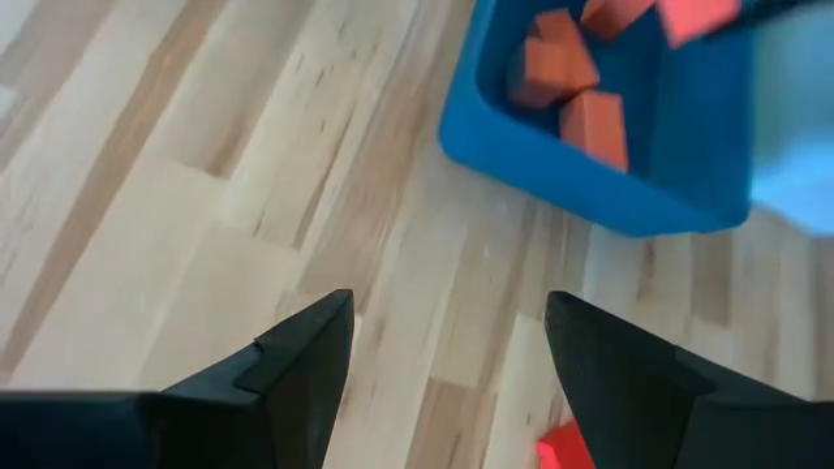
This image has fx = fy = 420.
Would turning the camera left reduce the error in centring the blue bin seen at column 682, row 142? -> no
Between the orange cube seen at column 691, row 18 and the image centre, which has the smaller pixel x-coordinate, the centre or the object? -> the centre
